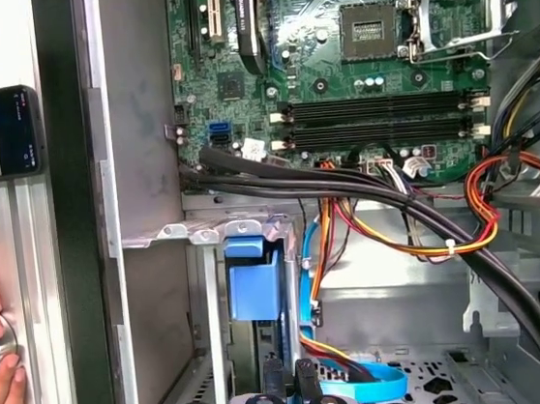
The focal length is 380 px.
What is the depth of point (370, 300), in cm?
33.5
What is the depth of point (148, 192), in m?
0.270
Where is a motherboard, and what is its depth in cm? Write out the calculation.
Pixel: (295, 76)
Opposite edges: (173, 85), (487, 85)
Size in the image = 487 - 173 = 314 px
Real size ≈ 24.8 cm
Depth = focal length * real size / size in the image = 380 * 24.8 / 314 = 30.0 cm
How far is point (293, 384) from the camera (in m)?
0.144
